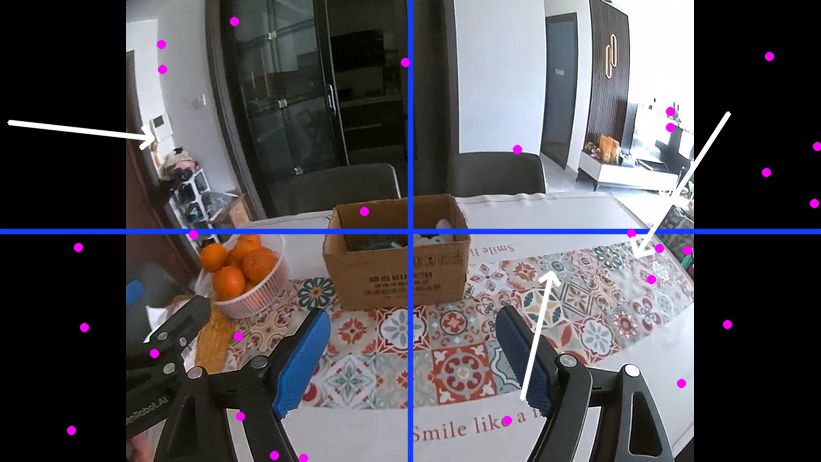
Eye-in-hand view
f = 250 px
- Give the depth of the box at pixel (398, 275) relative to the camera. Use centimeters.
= 40.4
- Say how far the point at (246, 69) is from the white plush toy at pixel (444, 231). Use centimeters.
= 170.9
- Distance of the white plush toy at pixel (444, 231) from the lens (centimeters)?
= 48.9
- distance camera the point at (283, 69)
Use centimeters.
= 119.2
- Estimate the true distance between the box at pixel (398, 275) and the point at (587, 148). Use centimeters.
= 285.9
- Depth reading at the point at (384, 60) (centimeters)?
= 245.3
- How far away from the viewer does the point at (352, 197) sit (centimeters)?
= 77.5
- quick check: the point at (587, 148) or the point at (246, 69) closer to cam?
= point at (246, 69)
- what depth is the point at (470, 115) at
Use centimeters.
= 137.9
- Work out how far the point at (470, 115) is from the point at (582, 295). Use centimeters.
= 127.1
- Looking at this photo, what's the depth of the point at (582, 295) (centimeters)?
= 42.7
